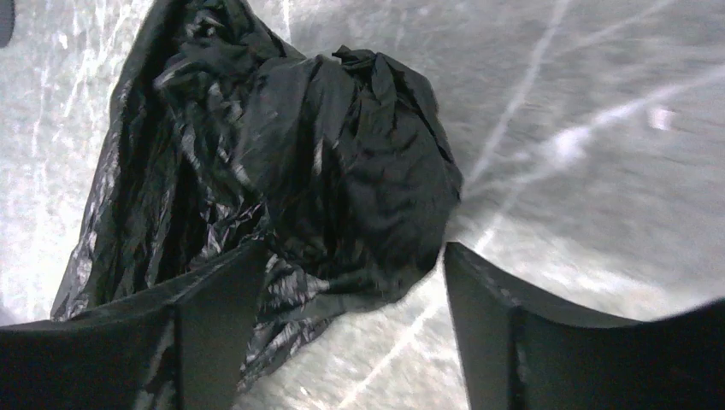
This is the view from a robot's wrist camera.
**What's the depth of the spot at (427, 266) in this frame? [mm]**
146 mm

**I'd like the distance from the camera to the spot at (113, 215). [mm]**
141 mm

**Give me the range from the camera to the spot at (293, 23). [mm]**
204 mm

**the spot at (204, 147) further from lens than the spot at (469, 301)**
Yep

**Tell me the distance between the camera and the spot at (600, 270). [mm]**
155 mm

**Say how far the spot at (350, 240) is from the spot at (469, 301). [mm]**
43 mm

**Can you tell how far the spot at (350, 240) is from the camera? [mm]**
127 mm

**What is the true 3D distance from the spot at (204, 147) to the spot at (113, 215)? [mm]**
47 mm

